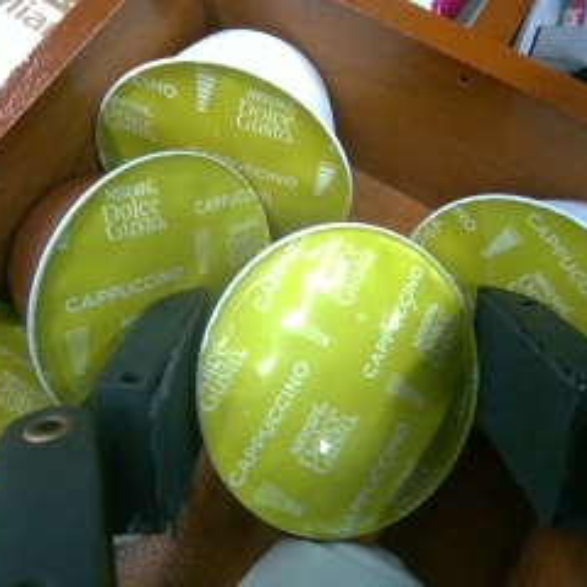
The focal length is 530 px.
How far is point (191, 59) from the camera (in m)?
0.091
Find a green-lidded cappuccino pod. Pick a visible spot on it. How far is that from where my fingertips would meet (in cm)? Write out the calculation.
Where the fingertips would meet: at (336, 329), depth ≈ 11.4 cm
Green-lidded cappuccino pod: at (338, 363), depth ≈ 8.0 cm
Ahead = object depth - fingertip depth = 8.0 - 11.4 = -3.4 cm
Right of the fingertips ≈ -0.2 cm
Down from the fingertips ≈ 0.3 cm
Distance = √(ahead² + right² + down²) = √((-3.4)² + (-0.2)² + 0.3²) = 3.4 cm
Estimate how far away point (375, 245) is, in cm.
8.1
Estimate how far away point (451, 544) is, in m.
0.116
